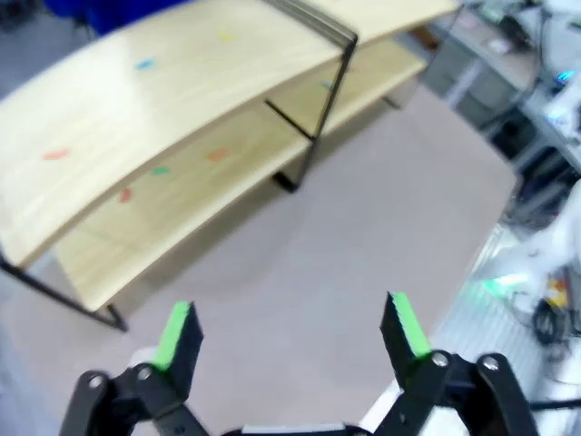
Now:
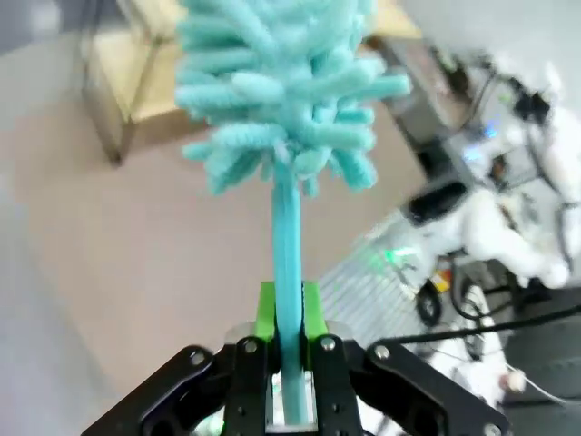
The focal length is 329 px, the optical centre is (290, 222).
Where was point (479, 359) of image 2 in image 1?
out of view
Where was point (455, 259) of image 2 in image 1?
[571, 273]
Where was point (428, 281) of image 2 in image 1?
[543, 299]
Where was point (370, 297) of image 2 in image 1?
[479, 346]
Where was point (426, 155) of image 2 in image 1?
[506, 122]
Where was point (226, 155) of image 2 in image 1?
moved
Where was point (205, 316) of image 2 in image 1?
out of view
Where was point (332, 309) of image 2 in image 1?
hidden
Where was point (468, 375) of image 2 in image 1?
out of view
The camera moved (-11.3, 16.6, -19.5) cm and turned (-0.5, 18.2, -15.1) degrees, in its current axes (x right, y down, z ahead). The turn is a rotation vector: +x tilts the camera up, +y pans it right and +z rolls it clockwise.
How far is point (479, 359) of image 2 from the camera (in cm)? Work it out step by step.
Same point in image 1: out of view, so can't triangulate
Depth by eye ≈ 108.8 cm
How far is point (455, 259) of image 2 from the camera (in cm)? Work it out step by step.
Same point in image 1: (571, 273)
Lens distortion: too large to triangulate
Depth by eye ≈ 103.9 cm
